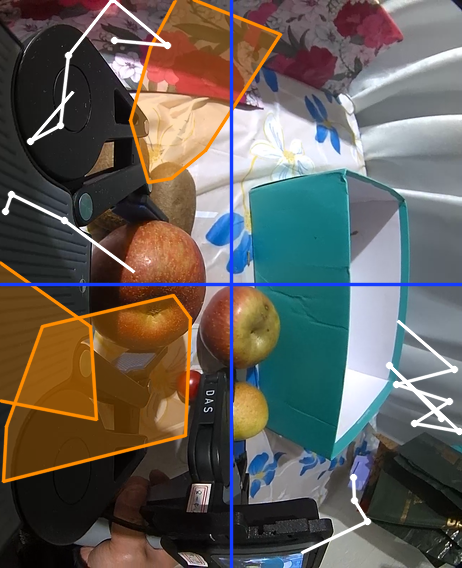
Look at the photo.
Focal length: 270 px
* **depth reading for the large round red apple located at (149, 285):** 10cm
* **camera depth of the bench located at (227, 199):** 25cm
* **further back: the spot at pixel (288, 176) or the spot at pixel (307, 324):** the spot at pixel (288, 176)
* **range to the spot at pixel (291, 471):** 38cm
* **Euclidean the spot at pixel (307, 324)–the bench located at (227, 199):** 14cm
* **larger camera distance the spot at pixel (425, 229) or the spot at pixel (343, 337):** the spot at pixel (425, 229)
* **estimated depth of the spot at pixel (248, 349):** 21cm
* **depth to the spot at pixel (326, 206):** 19cm
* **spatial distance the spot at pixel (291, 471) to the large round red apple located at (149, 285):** 46cm
